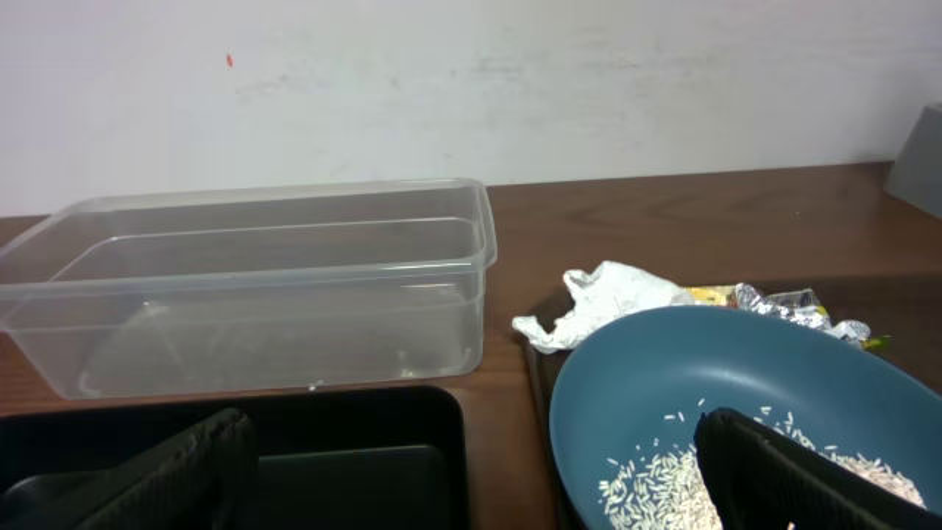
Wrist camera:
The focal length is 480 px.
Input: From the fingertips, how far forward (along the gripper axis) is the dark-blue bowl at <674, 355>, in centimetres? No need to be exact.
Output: About 18 centimetres, forward only.
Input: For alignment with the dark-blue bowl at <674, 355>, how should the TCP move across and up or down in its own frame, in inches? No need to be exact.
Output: Shift 5 inches right and 5 inches down.
